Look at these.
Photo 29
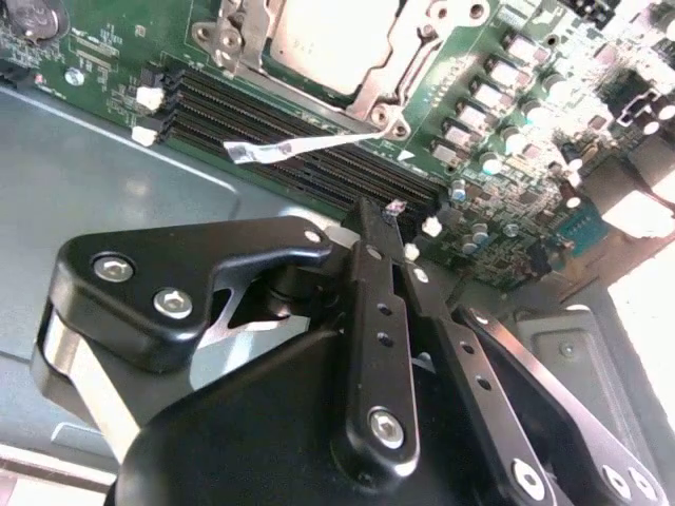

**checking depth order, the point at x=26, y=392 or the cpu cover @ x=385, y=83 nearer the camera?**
The point at x=26, y=392.

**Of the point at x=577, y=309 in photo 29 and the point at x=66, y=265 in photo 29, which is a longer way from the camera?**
The point at x=577, y=309 in photo 29.

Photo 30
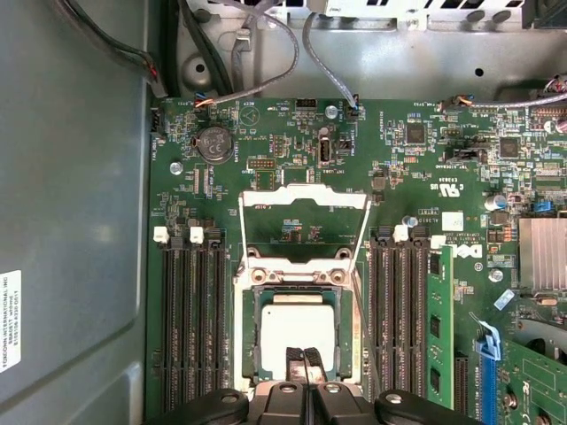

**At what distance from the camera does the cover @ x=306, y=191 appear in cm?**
Approximately 16.0 centimetres.

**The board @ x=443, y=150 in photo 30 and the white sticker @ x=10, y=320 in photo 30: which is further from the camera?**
The board.

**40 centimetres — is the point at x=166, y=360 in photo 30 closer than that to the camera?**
Yep.

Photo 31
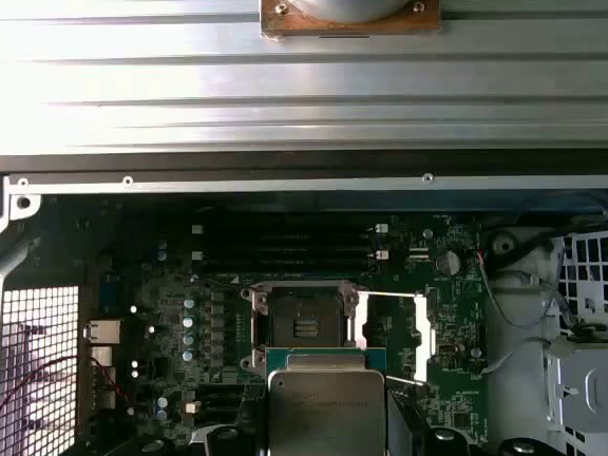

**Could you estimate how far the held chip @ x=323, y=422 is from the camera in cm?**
Approximately 14.2 centimetres.

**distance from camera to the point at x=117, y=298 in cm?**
Approximately 33.3 centimetres.

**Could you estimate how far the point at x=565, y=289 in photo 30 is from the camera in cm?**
Approximately 20.1 centimetres.

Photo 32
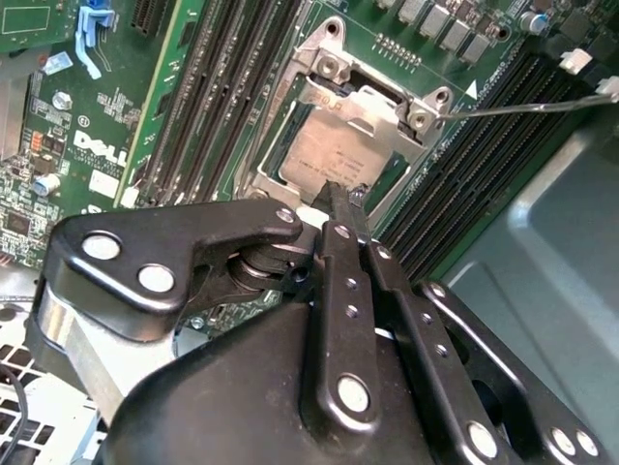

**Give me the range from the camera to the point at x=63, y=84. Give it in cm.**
Approximately 16.7 centimetres.

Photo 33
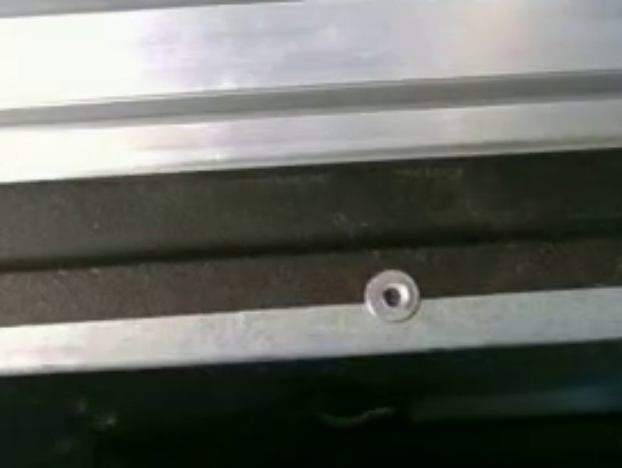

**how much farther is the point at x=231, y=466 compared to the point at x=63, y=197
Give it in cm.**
Approximately 13.9 centimetres.

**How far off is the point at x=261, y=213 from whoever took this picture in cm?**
Approximately 8.6 centimetres.

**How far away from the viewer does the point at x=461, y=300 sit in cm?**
Approximately 8.5 centimetres.

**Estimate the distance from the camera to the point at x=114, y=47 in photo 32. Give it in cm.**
Approximately 16.0 centimetres.

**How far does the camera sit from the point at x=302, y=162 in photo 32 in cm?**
Approximately 17.7 centimetres.

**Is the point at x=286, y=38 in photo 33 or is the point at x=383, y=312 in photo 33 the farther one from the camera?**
The point at x=286, y=38 in photo 33.

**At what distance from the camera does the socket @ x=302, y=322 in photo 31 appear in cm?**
Approximately 32.9 centimetres.

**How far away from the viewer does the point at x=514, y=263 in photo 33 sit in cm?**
Approximately 8.6 centimetres.

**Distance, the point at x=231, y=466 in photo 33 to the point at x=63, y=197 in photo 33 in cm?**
Approximately 15.2 centimetres.

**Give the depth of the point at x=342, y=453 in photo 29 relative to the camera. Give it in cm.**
Approximately 6.1 centimetres.

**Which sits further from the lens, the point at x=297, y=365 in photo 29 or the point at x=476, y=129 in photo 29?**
The point at x=476, y=129 in photo 29.

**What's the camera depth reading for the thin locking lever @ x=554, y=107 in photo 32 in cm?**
Approximately 11.8 centimetres.

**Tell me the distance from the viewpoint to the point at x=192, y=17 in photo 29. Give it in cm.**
Approximately 16.9 centimetres.

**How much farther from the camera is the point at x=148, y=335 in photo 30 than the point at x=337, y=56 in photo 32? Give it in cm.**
5.3 centimetres.

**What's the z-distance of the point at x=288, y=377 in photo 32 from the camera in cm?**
Approximately 6.7 centimetres.

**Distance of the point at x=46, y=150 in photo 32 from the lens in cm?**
Approximately 18.3 centimetres.

